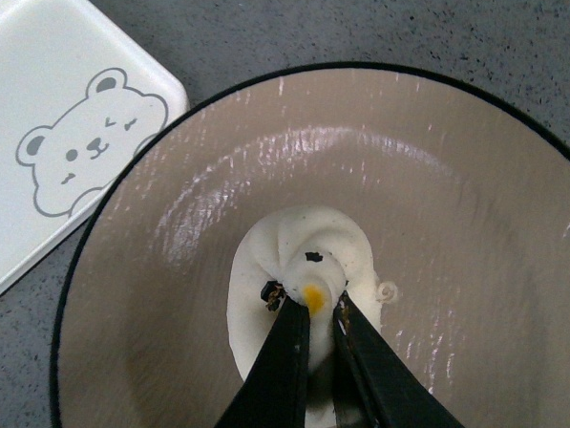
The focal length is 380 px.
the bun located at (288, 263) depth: 9.1 cm
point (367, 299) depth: 10.0 cm
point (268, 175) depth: 18.8 cm
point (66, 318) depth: 15.6 cm
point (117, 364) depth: 15.4 cm
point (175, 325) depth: 17.0 cm
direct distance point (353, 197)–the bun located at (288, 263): 9.2 cm
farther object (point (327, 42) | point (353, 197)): Point (327, 42)
